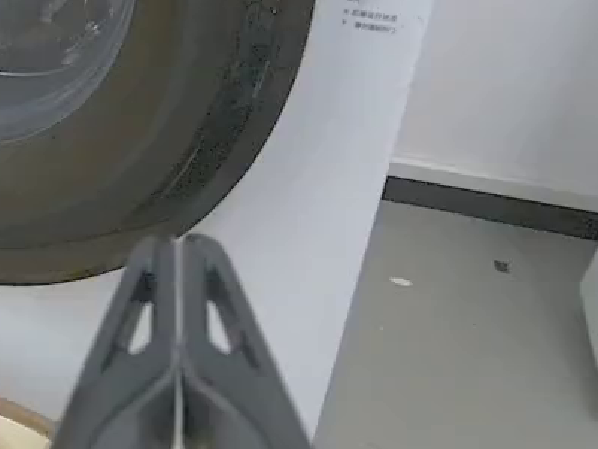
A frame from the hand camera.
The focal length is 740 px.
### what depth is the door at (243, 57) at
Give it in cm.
About 37.5 centimeters from the camera.

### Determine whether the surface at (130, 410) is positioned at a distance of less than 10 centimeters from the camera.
yes

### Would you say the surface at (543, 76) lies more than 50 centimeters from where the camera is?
yes

